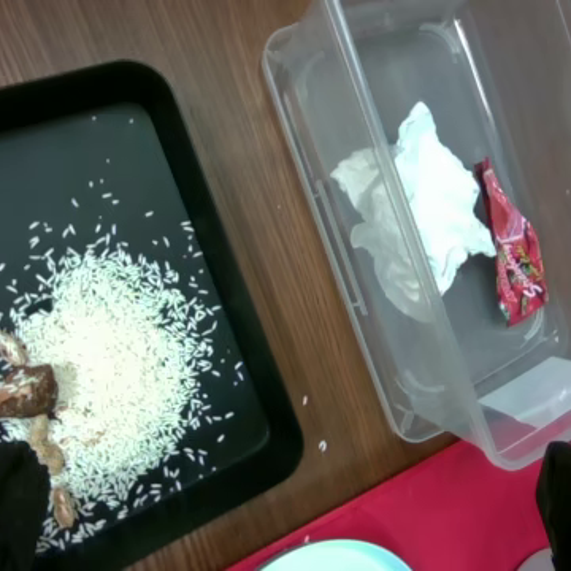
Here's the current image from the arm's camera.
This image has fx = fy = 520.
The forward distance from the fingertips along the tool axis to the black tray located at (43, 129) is 25.6 cm.
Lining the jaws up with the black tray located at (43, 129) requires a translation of 15.4 cm left and 2.0 cm up.
